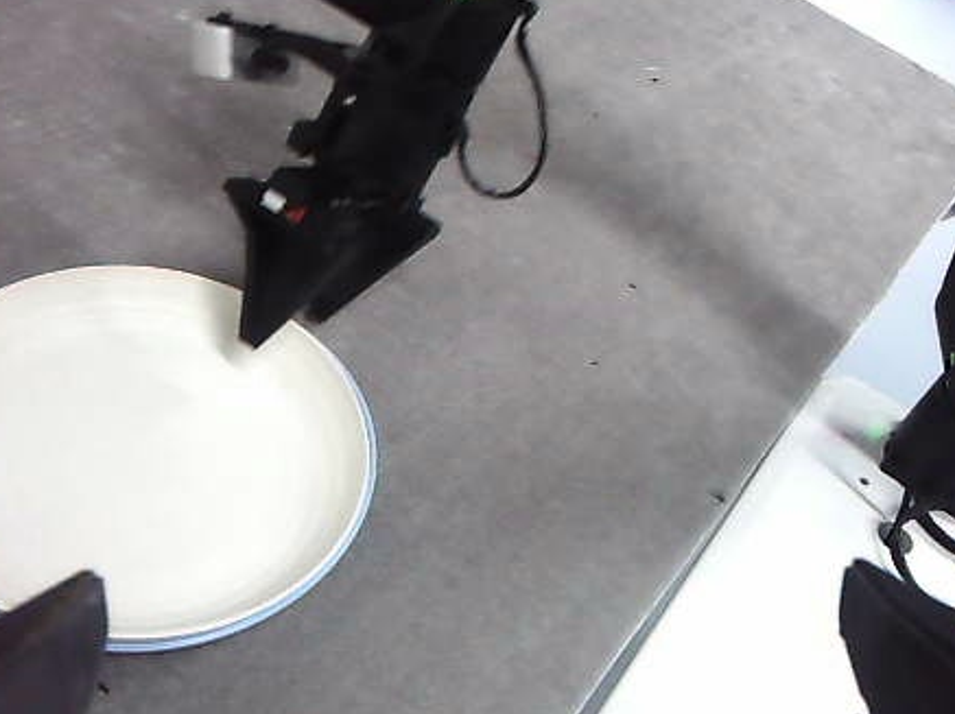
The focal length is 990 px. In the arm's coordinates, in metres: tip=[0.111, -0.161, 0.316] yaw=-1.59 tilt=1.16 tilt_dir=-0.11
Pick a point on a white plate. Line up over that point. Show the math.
White plate: pixel (90, 420)
Where the gripper would land: below the image
Offset right in the image ≈ -0.132 m
Offset up in the image ≈ 0.252 m
Image right, in the arm's axes = (cos(yaw), sin(yaw)) = (cos(-1.59), sin(-1.59)) = (-0.019, -1.000)
Image up, in the arm's axes = (-sin(yaw), cos(yaw)) = (1.000, -0.019)
Move = offset right * image right + offset up * image up = -0.132 * (-0.019, -1.000) + 0.252 * (1.000, -0.019) = (0.255, 0.127) m
New position = tip + move = (0.111, -0.161) + (0.255, 0.127) = (0.366, -0.034) m
Length of the move = sqrt(0.255^2 + 0.127^2) = 0.285 m
Lined up already (within 0.02 m)? 0.285 >= 0.02, so no
